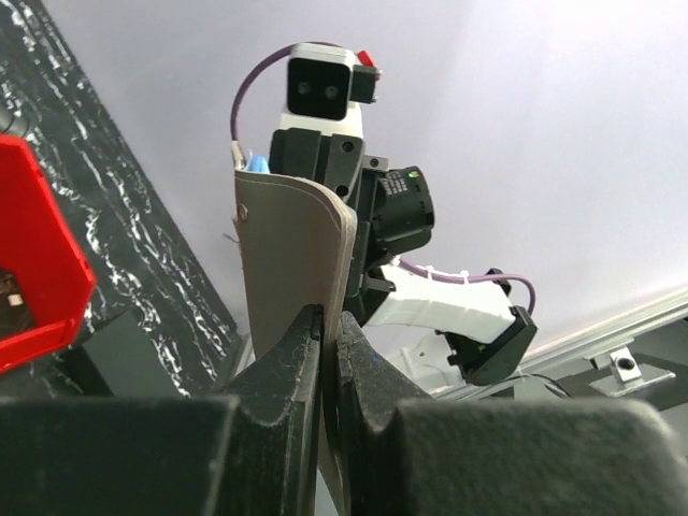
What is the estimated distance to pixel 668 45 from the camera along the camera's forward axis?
0.73 meters

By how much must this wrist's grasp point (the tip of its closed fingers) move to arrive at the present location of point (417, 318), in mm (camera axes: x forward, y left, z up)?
(332, -81, -44)

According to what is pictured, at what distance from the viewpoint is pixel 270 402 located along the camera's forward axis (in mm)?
74

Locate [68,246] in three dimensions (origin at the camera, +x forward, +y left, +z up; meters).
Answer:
(0.393, 0.238, 0.010)

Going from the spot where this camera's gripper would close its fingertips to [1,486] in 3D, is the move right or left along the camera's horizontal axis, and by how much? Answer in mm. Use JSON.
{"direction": "left", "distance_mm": 17}

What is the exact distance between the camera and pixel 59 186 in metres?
0.54

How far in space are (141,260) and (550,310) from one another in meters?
0.75

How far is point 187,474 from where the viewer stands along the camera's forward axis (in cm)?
3.0

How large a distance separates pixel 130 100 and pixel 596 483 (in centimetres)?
86.8

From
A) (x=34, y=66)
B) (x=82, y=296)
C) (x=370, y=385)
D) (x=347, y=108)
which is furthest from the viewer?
(x=34, y=66)

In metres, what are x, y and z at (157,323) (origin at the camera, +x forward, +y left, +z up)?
(0.617, 0.251, -0.087)

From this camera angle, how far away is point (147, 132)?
78.0 centimetres

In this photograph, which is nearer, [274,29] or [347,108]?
[347,108]

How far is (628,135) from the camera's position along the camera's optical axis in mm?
785

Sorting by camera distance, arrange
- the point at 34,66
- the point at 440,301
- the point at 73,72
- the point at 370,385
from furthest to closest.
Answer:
the point at 73,72 > the point at 34,66 > the point at 440,301 > the point at 370,385

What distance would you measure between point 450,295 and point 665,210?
604 mm

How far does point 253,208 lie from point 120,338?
0.41 metres

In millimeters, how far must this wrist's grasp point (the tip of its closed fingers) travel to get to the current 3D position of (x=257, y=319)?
28

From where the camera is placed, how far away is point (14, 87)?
54.0 cm

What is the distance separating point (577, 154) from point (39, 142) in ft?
2.63

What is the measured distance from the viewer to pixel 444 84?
0.75 metres

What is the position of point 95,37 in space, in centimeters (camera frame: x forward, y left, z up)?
(73.5, 40.1, 35.5)

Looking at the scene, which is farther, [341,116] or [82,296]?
[82,296]

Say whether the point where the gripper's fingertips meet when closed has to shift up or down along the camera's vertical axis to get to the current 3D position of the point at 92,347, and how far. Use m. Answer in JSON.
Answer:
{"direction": "down", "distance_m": 0.068}

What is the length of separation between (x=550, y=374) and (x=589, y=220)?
324 mm

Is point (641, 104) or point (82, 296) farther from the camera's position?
point (641, 104)

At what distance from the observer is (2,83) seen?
524mm
